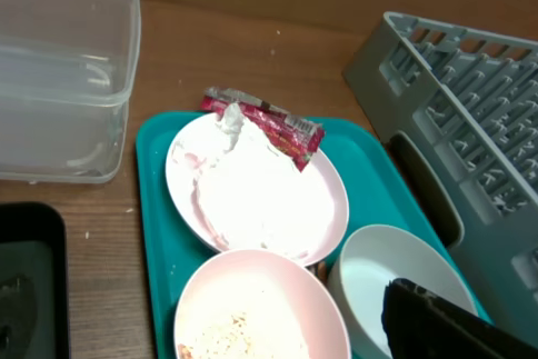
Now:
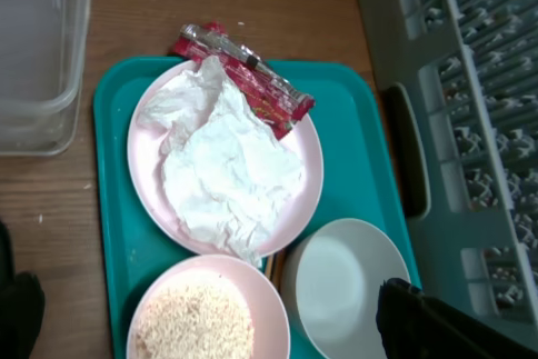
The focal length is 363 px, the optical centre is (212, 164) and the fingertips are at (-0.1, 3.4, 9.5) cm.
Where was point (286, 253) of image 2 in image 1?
[326, 272]
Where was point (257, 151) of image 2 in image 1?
[282, 172]
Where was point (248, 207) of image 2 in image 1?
[283, 225]
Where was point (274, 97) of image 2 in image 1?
[288, 133]
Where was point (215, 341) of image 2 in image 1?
[266, 349]
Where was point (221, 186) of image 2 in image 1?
[255, 203]
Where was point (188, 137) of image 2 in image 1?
[217, 162]
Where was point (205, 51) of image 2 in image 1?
[225, 103]
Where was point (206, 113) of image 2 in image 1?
[231, 148]
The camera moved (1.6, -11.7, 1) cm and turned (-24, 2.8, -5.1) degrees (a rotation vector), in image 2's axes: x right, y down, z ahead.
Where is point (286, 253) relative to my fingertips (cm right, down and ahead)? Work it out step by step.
Match in image 1: (326, 272)
Lens distortion: small
With the camera's turn undone = (326, 272) rotated by (24, -2.8, 5.1) degrees = (300, 125)
Parallax in y = 125 - 253 = -128 px
Pixels from centre = 125 - 164 = -39 px
Depth = (focal length * move down - pixels from centre * move ahead) / parallax = (363 * (-11.7) - (-39) * 1) / (-128) = (-4247.1 - (-39)) / (-128) = -4208.1 / (-128) = 32.9 cm
Right of the camera = (x - centre x) * depth / focal length = (286 - 212) * 32.9 / 363 = 6.7 cm
Down from the camera = (y - centre y) * depth / focal length = (253 - 164) * 32.9 / 363 = 8.1 cm
From the fingertips = (right, down, depth) - fingertips = (6.7, 8.1, 32.9) - (-0.1, 3.4, 9.5) = (6.8, 4.7, 23.4) cm
Would the fingertips close on that exact spot? no
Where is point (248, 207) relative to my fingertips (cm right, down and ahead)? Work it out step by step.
Match in image 1: (283, 225)
Lens distortion: small
With the camera's turn undone = (283, 225) rotated by (24, -2.8, 5.1) degrees = (267, 76)
Parallax in y = 76 - 207 = -131 px
Pixels from centre = 76 - 164 = -88 px
Depth = (focal length * move down - pixels from centre * move ahead) / parallax = (363 * (-11.7) - (-88) * 1) / (-131) = (-4247.1 - (-88)) / (-131) = -4159.1 / (-131) = 31.7 cm
Right of the camera = (x - centre x) * depth / focal length = (248 - 212) * 31.7 / 363 = 3.1 cm
Down from the camera = (y - centre y) * depth / focal length = (207 - 164) * 31.7 / 363 = 3.8 cm
From the fingertips = (right, down, depth) - fingertips = (3.1, 3.8, 31.7) - (-0.1, 3.4, 9.5) = (3.2, 0.4, 22.2) cm
Would the fingertips close on that exact spot? no
